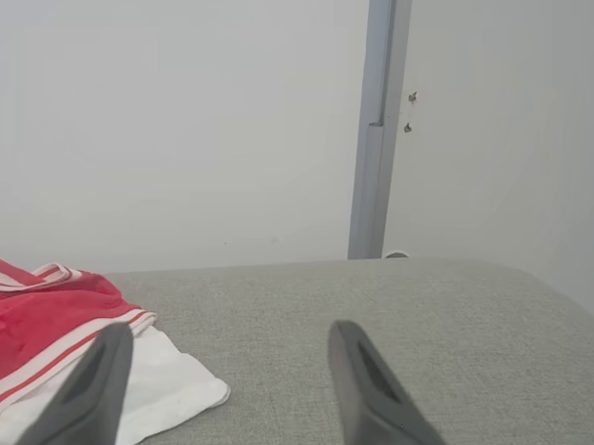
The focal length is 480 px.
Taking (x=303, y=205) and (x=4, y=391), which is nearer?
(x=4, y=391)

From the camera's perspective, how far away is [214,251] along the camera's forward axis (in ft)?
1.997

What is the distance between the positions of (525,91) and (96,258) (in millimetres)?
580

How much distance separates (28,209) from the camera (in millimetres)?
526

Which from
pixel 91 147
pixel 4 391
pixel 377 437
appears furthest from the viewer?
pixel 91 147

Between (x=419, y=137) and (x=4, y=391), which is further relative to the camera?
(x=419, y=137)

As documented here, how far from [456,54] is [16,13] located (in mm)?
499

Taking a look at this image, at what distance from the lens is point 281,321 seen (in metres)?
0.354

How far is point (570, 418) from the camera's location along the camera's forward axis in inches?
11.57

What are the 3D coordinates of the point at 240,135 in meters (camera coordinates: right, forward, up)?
(-0.067, 0.566, 0.101)

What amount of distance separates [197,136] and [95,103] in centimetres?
11.8

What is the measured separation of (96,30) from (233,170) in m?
0.212

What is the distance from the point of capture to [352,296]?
394 millimetres

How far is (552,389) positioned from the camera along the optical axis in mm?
316

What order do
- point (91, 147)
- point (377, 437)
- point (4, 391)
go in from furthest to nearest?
point (91, 147)
point (4, 391)
point (377, 437)

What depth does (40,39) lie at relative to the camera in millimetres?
474

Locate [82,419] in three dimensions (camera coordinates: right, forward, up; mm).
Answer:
(-35, 73, -32)

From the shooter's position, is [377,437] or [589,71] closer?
[377,437]

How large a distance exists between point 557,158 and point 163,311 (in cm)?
59.4

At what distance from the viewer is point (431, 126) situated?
0.650 m

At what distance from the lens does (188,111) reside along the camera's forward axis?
1.776 ft

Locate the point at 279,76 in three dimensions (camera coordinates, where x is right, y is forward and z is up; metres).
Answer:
(-0.021, 0.556, 0.163)

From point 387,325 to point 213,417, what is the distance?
0.150 meters
